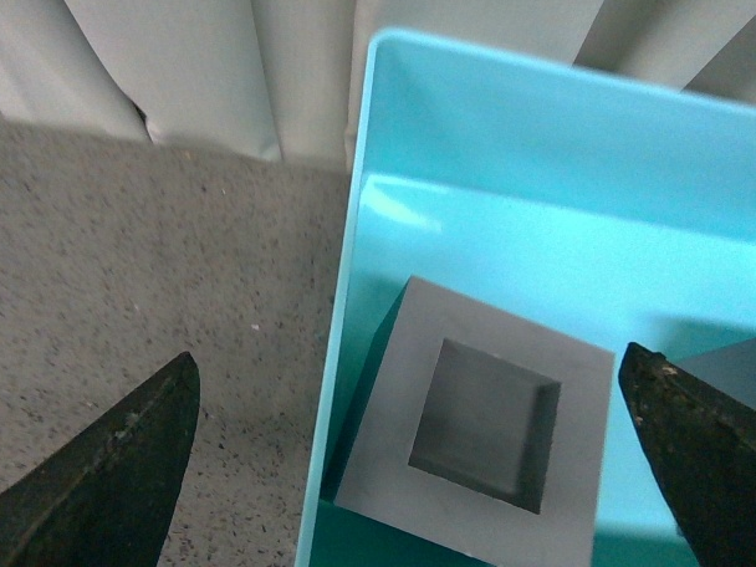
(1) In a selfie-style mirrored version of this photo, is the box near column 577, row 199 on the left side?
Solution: Yes.
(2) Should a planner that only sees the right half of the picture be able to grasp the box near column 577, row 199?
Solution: Yes.
